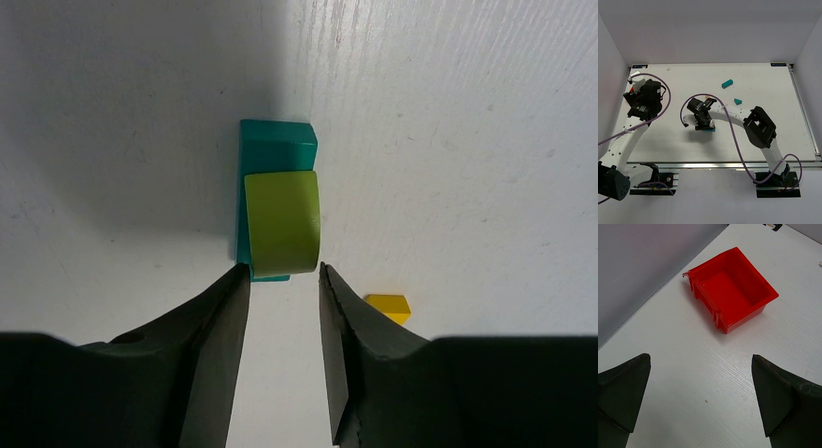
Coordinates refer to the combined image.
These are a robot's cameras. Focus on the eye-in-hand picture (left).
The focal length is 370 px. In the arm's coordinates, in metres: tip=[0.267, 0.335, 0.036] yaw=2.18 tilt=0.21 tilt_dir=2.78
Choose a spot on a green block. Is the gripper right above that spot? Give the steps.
Green block: pixel (281, 224)
Going straight down, the gripper lands at: (276, 232)
Offset right in the picture ≈ -0.001 m
Offset up in the picture ≈ 0.036 m
Picture right, in the arm's axes = (cos(yaw), sin(yaw)) = (cos(2.18), sin(2.18)) = (-0.572, 0.820)
Picture up, in the arm's axes = (-sin(yaw), cos(yaw)) = (-0.820, -0.572)
Move = offset right × picture right + offset up × picture up = -0.001 × (-0.572, 0.820) + 0.036 × (-0.820, -0.572) = (-0.029, -0.021) m
New position = tip + move = (0.267, 0.335) + (-0.029, -0.021) = (0.238, 0.314) m
Distance to move = √((-0.029)² + (-0.021)²) = 0.036 m
Lined up (within 0.02 m)? 0.036 ≥ 0.02, so no
